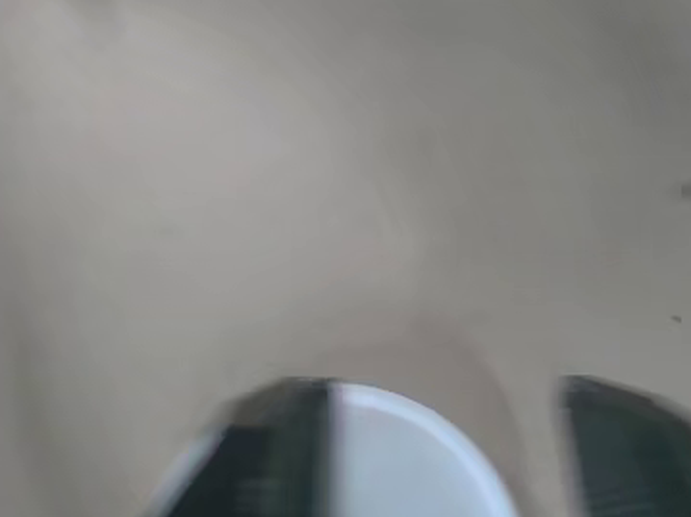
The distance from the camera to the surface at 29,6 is 17 centimeters.
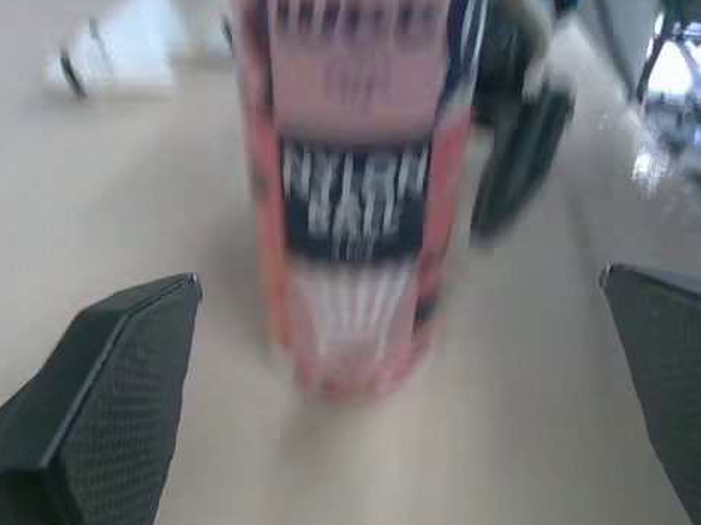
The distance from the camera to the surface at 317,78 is 14 centimeters.
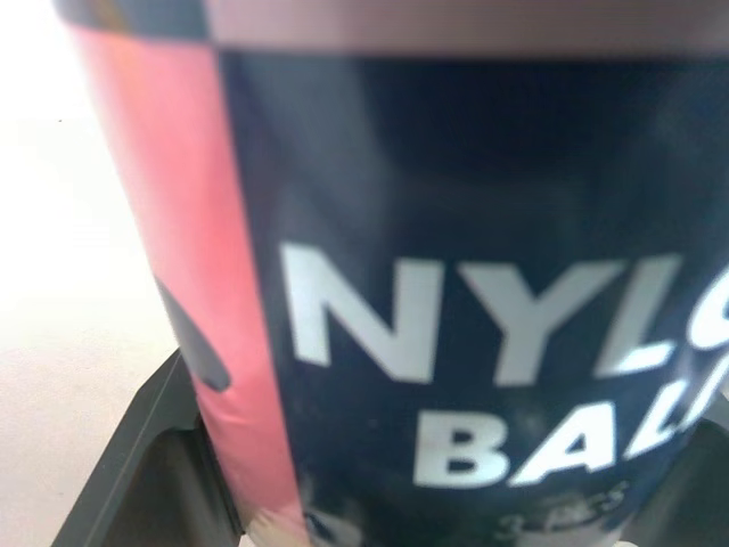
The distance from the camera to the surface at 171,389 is 6 centimeters.
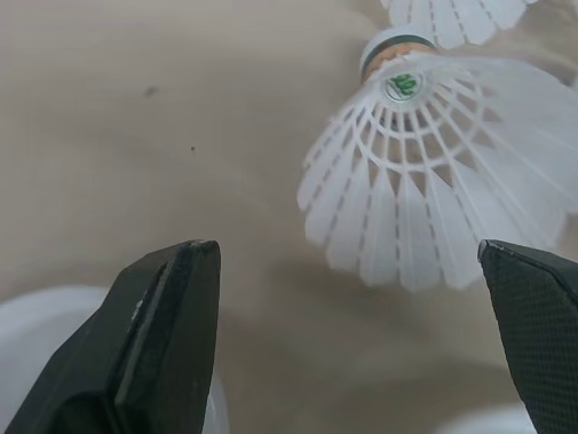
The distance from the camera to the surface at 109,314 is 7 centimeters.
